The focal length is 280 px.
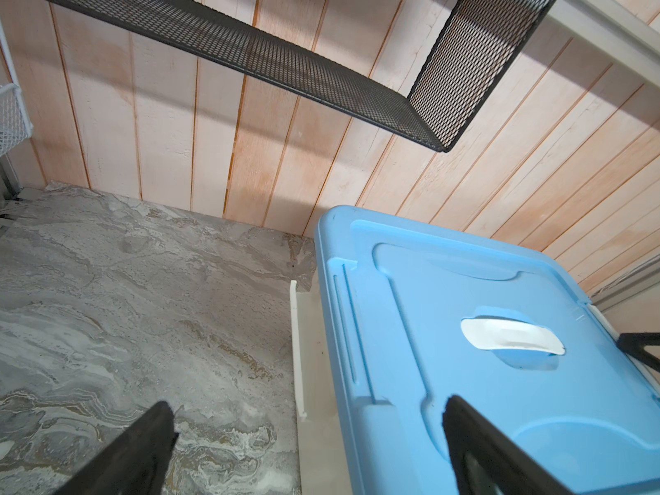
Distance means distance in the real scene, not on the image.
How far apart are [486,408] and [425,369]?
4.4 cm

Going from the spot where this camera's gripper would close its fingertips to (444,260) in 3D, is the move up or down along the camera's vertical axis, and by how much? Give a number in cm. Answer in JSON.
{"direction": "up", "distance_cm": 4.1}

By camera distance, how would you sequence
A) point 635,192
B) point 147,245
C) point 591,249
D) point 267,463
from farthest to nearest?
point 591,249, point 635,192, point 147,245, point 267,463

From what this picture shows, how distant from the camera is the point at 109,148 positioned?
0.346 m

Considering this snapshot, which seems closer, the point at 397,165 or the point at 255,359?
the point at 255,359

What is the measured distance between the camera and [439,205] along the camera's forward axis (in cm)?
49.5

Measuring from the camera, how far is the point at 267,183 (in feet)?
1.366

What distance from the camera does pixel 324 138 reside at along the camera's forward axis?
0.386 meters

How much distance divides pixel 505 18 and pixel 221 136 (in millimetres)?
307

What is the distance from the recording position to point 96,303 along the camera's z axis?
0.941 ft

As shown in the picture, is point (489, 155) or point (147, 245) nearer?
point (147, 245)

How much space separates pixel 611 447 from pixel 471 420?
21.9cm

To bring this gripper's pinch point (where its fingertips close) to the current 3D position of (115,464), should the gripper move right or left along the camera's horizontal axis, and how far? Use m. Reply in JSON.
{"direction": "left", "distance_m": 0.044}

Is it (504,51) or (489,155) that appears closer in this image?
(504,51)

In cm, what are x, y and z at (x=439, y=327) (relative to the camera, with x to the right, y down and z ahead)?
(8.1, 5.6, 21.4)

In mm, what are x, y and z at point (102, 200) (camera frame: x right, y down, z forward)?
(-327, -63, 372)

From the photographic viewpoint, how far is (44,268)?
11.30 inches

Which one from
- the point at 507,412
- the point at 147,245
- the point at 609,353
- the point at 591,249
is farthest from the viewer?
the point at 591,249

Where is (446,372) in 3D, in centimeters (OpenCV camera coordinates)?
(7.7, 7.8, 19.0)

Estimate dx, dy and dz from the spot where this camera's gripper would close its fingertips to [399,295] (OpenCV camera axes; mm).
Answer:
(62, -18, 129)

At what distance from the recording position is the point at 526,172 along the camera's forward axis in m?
0.475

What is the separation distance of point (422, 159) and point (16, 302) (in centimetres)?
52.1

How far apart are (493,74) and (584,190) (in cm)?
44.0

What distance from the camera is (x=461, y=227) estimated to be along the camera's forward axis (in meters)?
0.536

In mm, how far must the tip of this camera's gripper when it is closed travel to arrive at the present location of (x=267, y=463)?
230

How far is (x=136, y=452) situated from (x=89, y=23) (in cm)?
38.1

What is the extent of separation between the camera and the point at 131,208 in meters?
0.385
